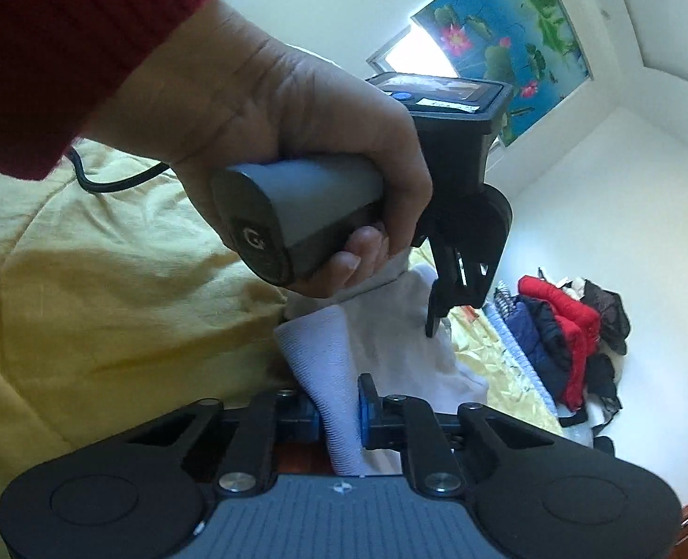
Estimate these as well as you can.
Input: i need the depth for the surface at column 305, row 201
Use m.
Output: 0.102
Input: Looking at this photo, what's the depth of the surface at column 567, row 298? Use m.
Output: 1.446
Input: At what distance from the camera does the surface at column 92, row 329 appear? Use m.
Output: 0.092
